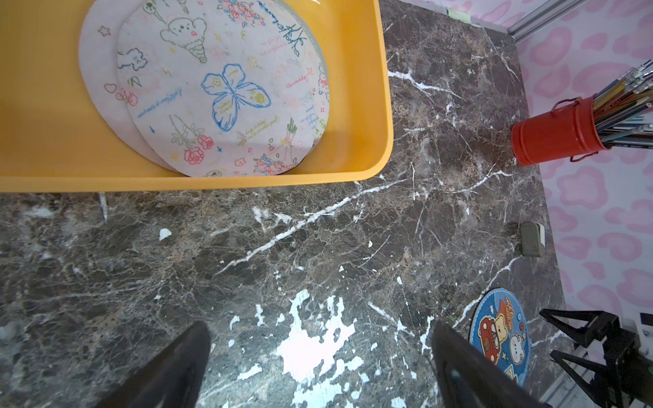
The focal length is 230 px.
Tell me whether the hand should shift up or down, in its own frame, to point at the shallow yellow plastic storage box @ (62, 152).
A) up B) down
A) up
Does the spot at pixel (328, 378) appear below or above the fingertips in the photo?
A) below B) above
A) below
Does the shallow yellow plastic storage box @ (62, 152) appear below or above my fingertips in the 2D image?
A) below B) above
B) above
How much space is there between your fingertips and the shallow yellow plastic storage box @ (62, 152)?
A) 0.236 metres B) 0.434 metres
A) 0.236 metres
